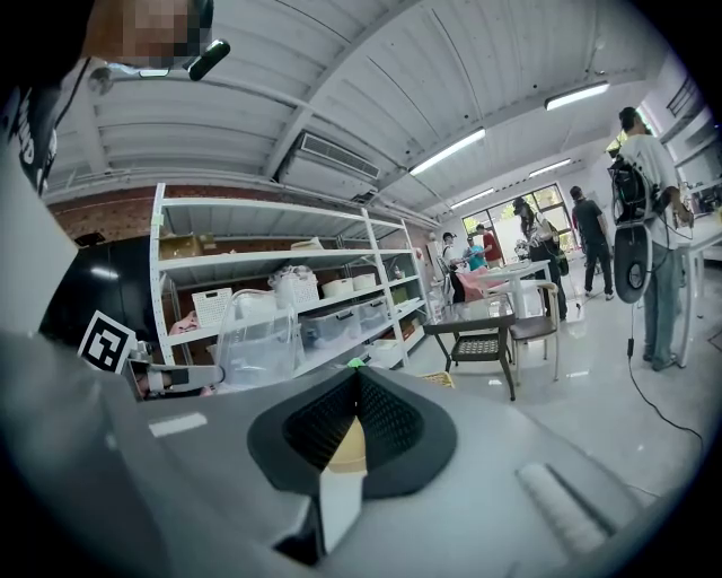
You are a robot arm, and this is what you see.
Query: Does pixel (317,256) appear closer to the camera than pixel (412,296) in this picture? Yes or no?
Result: Yes.
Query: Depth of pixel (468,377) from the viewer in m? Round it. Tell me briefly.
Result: From the lens, pixel (468,377) is about 1.3 m away.
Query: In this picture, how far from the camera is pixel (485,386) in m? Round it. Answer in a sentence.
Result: As far as I can tell, pixel (485,386) is 1.1 m from the camera.
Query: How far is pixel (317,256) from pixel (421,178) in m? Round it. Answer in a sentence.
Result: The actual distance between pixel (317,256) and pixel (421,178) is close to 2.9 m.
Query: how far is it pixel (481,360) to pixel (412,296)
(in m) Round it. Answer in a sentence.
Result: Pixel (412,296) lies at a distance from pixel (481,360) of about 1.8 m.
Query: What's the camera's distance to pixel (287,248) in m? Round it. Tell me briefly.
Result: Pixel (287,248) appears at a camera distance of 1.9 m.
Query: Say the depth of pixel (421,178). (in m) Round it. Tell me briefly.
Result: Pixel (421,178) has a depth from the camera of 3.0 m.
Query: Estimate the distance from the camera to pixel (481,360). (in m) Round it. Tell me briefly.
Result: Pixel (481,360) has a depth from the camera of 1.0 m.
